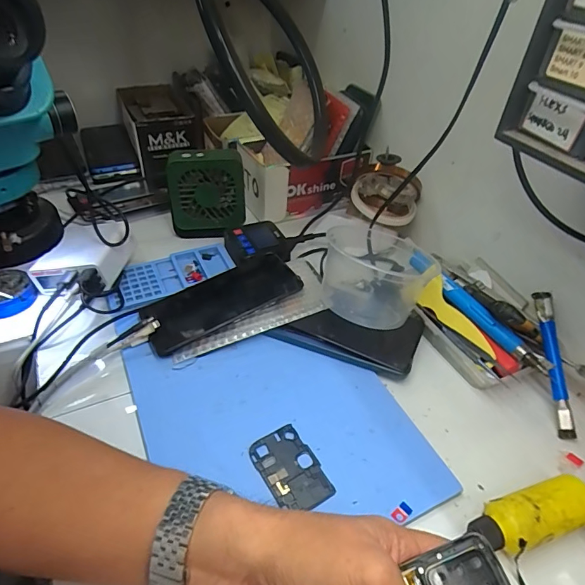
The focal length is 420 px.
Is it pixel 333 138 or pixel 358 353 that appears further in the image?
pixel 333 138

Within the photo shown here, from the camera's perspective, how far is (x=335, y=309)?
44.0 cm

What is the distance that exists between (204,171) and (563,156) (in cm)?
38.5

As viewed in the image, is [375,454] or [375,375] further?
[375,375]

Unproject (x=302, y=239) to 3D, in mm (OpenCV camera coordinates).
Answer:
(13, -69, 553)

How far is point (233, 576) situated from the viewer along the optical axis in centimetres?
21.9

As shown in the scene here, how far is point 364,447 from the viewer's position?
36.0cm

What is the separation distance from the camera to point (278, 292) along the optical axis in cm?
45.1

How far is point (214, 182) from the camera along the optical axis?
1.768 ft

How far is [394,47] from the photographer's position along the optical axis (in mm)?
573

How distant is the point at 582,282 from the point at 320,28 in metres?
0.548

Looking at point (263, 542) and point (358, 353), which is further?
point (358, 353)

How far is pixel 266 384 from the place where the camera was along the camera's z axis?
1.312 feet

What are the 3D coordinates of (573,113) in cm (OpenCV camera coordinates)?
(17.8, -11.4, 26.8)

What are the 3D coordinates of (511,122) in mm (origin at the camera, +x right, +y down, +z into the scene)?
(157, -122, 302)

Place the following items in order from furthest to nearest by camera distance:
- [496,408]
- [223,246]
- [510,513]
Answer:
1. [223,246]
2. [496,408]
3. [510,513]

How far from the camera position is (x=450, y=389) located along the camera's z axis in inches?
16.64

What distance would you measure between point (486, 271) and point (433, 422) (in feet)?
0.671

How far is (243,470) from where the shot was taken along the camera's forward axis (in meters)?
0.337

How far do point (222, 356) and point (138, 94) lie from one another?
0.542 meters

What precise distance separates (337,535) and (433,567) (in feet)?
0.217

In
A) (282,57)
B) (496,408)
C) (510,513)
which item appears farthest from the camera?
(282,57)

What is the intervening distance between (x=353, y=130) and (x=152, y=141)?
307 millimetres
